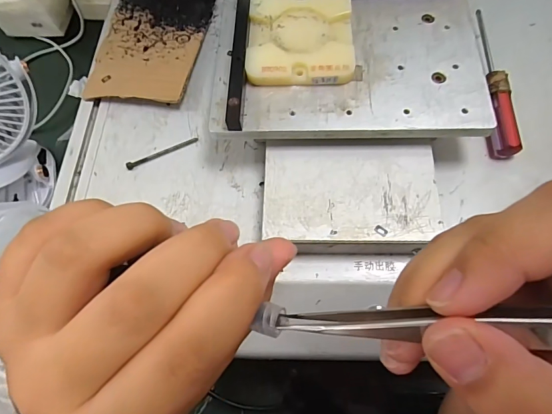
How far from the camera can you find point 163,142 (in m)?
0.32

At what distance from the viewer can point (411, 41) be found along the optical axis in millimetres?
287

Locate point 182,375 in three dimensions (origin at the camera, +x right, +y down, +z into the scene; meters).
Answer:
(-0.024, 0.043, 0.100)

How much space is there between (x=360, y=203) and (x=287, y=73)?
107 millimetres

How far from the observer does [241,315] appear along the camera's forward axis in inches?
4.24

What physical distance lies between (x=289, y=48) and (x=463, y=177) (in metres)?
0.16

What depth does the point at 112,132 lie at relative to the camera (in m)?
0.32

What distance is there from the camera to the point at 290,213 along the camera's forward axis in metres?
0.26

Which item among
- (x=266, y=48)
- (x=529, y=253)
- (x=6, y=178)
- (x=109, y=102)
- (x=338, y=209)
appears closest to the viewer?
(x=529, y=253)

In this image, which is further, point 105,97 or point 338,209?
point 105,97

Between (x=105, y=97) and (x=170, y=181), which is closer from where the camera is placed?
(x=170, y=181)

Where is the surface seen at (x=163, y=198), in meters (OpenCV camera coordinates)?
(-0.085, -0.007, 0.293)

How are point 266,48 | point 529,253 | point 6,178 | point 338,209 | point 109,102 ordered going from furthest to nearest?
point 6,178 > point 109,102 > point 266,48 > point 338,209 > point 529,253

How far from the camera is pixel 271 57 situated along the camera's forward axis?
0.904 feet

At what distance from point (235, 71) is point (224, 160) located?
69 millimetres

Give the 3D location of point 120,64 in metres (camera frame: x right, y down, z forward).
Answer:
(-0.138, -0.126, 0.338)

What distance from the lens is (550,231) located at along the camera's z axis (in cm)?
8.7

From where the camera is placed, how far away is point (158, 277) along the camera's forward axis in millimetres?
105

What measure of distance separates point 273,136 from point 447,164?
13.7 cm

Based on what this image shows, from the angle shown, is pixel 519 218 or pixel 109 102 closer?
pixel 519 218

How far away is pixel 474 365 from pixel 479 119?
21.0 cm

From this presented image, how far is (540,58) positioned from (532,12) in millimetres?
58

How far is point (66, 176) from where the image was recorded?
12.21 inches
